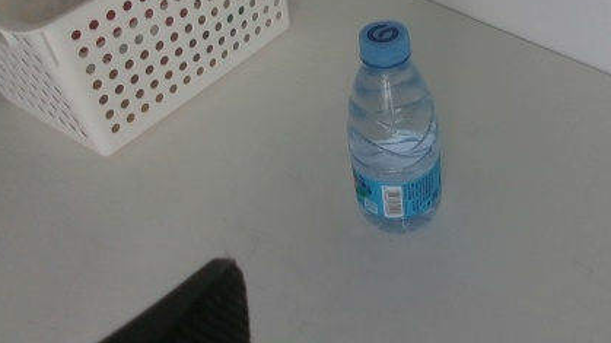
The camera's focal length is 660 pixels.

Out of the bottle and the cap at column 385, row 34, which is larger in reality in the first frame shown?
bottle

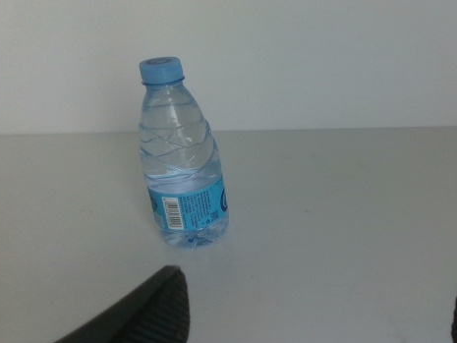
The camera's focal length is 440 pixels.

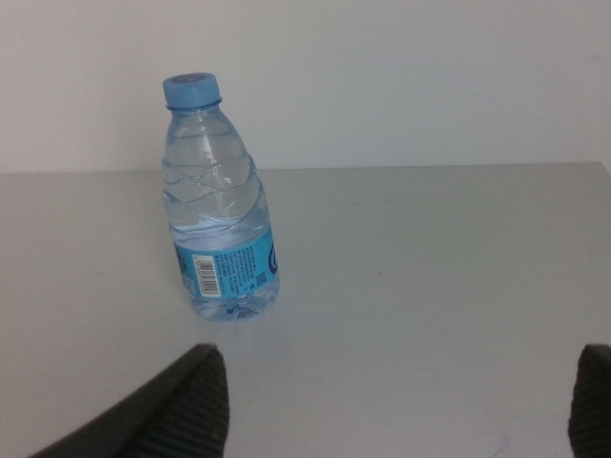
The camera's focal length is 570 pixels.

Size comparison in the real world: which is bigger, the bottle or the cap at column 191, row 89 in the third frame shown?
bottle

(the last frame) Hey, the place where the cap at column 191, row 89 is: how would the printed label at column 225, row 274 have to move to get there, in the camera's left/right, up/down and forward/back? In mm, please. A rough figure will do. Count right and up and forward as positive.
[-7, +111, -52]

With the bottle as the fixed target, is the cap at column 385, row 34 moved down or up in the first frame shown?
down

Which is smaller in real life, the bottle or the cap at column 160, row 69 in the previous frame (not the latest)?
cap

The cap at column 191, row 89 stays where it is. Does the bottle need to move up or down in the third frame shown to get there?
up

